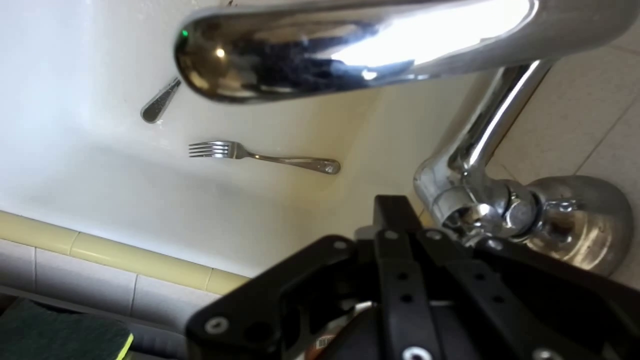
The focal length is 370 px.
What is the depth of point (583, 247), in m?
0.20
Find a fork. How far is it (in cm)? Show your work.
Position in the image: (225, 151)
Edges: (188, 146), (340, 165)
Span in pixels = √((340 - 188)² + (165 - 146)²) = 153 px
Physical span ≈ 21.8 cm
Distance from the camera = focal length · physical span / span in pixels = 370 · 21.8 / 153 = 52.7 cm
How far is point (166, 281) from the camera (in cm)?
42.4
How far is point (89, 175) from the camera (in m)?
0.47
